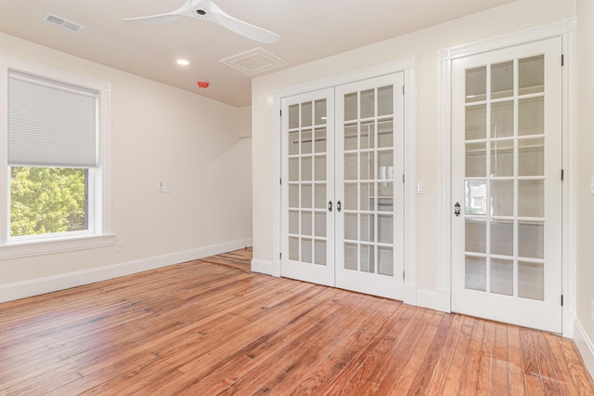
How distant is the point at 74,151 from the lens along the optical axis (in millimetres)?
3648

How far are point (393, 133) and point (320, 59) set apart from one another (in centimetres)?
133

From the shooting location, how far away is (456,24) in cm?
281

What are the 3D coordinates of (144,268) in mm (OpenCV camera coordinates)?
(-2179, 1000, 4312)

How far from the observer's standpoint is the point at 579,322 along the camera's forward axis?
2211 millimetres

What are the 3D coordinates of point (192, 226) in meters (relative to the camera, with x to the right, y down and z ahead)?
(-1.73, 0.47, 5.02)

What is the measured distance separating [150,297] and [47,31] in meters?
2.91

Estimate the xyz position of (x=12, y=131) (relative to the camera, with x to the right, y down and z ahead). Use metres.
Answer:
(-2.99, -0.70, 3.18)

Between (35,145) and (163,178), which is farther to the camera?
(163,178)

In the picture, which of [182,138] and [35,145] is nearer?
[35,145]

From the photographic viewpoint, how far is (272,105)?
13.4 ft

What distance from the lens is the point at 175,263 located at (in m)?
4.72

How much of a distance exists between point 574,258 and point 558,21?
73.1 inches

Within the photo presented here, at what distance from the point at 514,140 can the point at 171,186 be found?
14.3 ft

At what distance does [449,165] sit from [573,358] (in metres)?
1.65

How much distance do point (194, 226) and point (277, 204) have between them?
1801 mm

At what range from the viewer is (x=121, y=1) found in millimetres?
2553

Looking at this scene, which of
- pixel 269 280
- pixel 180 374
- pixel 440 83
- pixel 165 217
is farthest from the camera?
pixel 165 217

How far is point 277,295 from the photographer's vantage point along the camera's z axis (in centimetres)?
333

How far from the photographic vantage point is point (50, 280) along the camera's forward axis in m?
3.42

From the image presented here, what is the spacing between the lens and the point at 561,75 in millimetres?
2375

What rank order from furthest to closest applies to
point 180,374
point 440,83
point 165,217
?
point 165,217 > point 440,83 > point 180,374

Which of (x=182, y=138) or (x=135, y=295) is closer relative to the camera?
(x=135, y=295)
